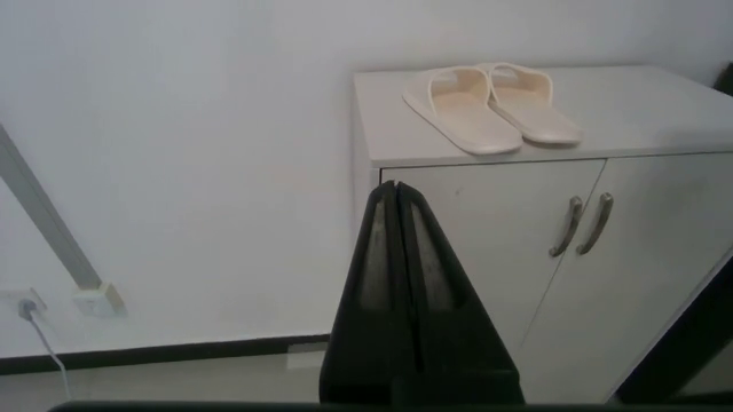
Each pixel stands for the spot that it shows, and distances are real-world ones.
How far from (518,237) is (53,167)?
26.16 inches

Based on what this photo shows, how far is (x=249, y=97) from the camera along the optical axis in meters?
0.54

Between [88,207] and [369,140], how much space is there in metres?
0.53

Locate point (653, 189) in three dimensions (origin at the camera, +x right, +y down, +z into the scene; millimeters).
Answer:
(306, -20, 391)

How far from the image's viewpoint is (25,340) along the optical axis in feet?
2.53

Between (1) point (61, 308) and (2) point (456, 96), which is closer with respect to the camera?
(2) point (456, 96)

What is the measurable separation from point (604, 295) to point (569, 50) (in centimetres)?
36.6

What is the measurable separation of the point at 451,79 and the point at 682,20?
17.89 inches

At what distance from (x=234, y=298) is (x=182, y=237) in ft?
0.59

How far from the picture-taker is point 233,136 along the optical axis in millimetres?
568

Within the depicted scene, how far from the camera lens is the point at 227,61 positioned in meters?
0.51

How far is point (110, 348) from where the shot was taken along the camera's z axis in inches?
32.12

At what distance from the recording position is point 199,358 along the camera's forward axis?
0.86m

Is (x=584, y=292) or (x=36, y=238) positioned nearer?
(x=584, y=292)

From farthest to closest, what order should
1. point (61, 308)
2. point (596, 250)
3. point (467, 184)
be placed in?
point (61, 308)
point (596, 250)
point (467, 184)

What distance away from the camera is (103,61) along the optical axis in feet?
1.59

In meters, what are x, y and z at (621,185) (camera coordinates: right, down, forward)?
(0.264, -0.023, 0.381)

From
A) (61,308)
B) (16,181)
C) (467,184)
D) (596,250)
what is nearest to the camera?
(467,184)

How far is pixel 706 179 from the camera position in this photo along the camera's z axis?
39.4 centimetres

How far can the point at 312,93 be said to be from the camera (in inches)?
21.51

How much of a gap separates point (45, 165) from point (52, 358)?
0.51 metres

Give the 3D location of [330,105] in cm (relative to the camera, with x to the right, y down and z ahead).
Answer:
(-5.3, -15.4, 55.9)

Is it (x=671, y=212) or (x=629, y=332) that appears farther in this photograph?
(x=629, y=332)
